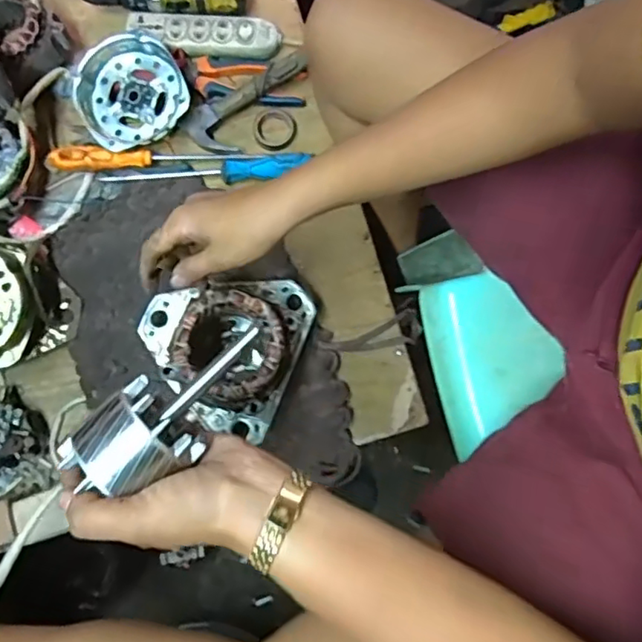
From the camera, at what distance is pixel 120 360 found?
610 millimetres

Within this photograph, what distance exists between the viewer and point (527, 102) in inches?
15.24

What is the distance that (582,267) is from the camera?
1.787ft

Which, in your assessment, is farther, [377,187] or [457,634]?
[377,187]

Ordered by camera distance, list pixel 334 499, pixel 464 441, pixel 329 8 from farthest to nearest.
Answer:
pixel 464 441 > pixel 329 8 > pixel 334 499

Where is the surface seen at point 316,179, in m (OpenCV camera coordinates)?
(-0.003, -0.104, 0.414)

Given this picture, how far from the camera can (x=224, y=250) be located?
0.432 m

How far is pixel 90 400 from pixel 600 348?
18.75 inches

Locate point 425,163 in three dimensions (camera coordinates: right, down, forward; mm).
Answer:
(75, -114, 410)

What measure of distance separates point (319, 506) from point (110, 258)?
0.392 m

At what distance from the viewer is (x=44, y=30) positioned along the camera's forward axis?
60.0 centimetres

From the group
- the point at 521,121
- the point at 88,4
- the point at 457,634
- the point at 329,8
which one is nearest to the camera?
the point at 457,634

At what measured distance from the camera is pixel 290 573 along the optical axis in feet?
1.067

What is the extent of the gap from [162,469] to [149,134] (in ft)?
1.422

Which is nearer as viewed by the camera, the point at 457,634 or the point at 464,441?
the point at 457,634

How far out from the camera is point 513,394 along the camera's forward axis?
57.1 centimetres

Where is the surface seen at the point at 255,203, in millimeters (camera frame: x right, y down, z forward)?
(-49, -89, 427)

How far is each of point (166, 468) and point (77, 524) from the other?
5.3cm

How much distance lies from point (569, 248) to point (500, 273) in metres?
0.065

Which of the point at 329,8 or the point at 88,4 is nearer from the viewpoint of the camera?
the point at 329,8

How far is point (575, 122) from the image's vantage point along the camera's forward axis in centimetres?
39.4

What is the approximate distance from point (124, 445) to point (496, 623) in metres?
0.219

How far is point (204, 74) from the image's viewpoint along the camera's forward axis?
654 mm
